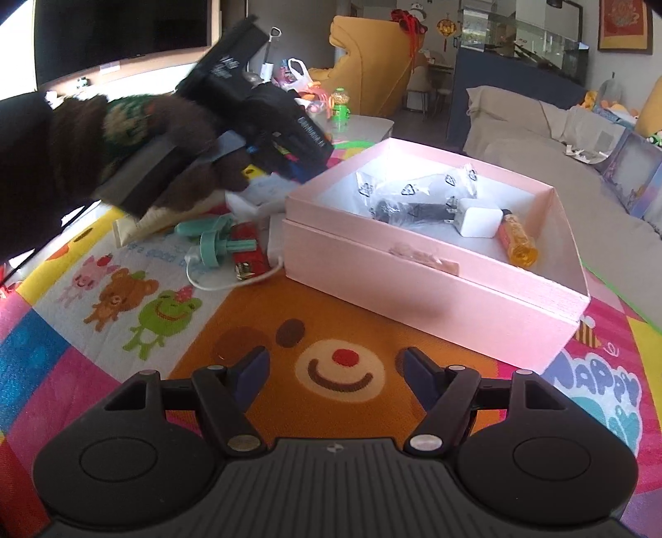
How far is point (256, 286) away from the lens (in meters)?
0.227

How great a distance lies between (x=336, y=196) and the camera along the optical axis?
0.815 ft

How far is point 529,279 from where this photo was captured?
0.459 ft

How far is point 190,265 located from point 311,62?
412.5 centimetres

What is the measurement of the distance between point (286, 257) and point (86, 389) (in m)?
0.174

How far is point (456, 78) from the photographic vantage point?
1.635 meters

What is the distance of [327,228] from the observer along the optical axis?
19.0 centimetres

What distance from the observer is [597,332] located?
197 mm

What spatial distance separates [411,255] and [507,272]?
0.055m

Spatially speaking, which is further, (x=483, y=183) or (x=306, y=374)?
(x=483, y=183)

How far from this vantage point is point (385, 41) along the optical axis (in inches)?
56.24

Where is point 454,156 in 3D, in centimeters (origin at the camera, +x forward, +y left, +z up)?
(29.4, -12.8, 13.1)

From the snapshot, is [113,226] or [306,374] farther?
[113,226]

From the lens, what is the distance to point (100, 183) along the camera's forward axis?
166mm

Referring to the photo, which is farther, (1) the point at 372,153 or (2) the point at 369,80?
(2) the point at 369,80

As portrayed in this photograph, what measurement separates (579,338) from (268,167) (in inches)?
12.32

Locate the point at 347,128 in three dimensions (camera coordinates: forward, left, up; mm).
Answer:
(1092, -50, 580)
